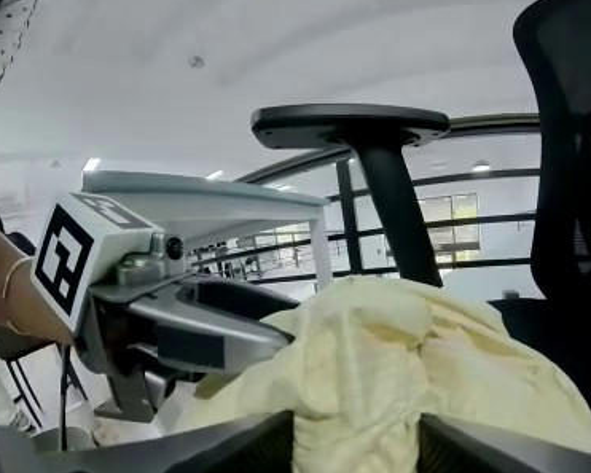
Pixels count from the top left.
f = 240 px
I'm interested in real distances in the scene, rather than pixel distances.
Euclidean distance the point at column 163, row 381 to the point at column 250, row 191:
52.7 centimetres.
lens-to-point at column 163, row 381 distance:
14.9 centimetres.
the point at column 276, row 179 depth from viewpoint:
130.0 centimetres.
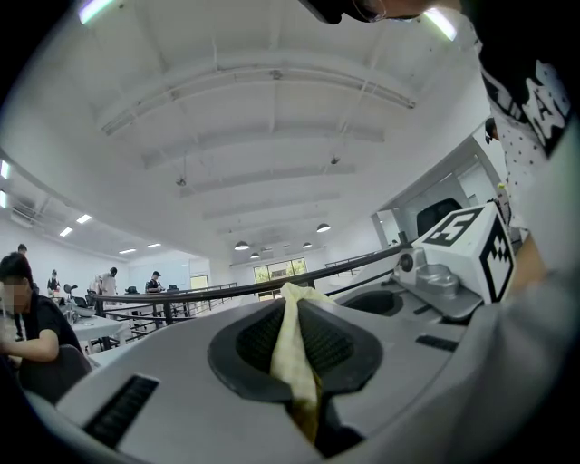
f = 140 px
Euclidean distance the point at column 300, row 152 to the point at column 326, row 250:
515.7 centimetres.
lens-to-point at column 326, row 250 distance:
697.9 centimetres.
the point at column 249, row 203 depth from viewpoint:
489.6 centimetres.
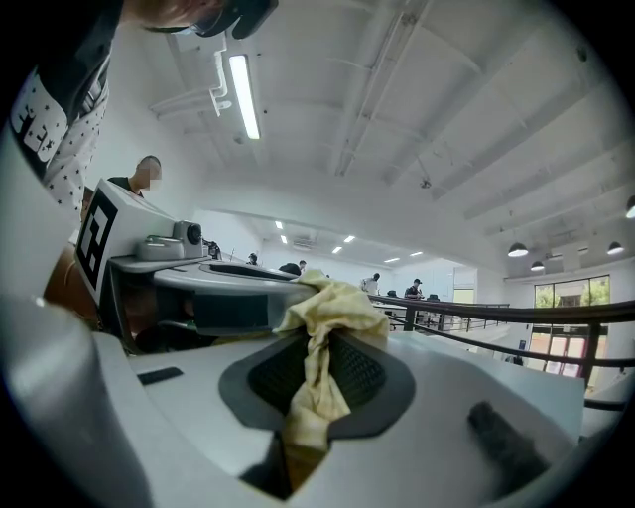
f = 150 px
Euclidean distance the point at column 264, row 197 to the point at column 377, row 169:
249.6 centimetres.
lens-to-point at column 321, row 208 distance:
298.6 centimetres.
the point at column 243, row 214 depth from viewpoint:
283.2 centimetres.
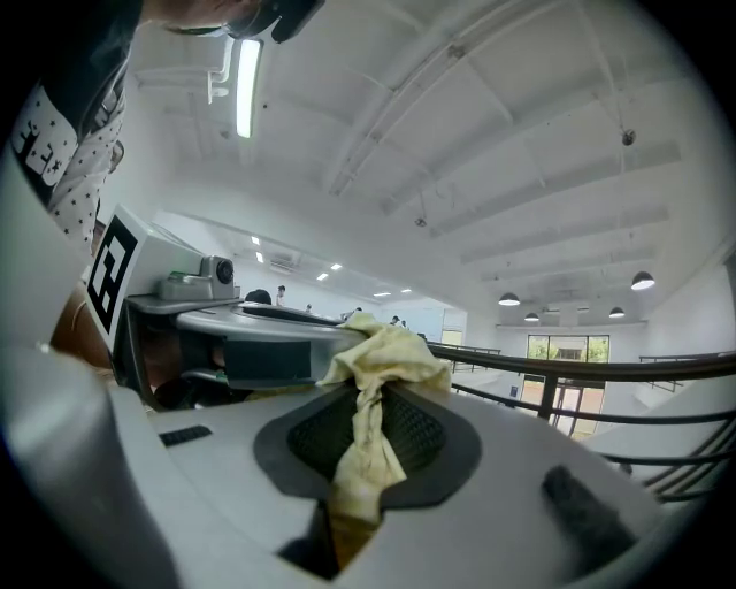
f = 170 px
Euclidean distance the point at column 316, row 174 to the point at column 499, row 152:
301.4 centimetres.
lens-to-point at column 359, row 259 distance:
344.4 centimetres.
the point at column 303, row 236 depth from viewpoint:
285.8 centimetres.
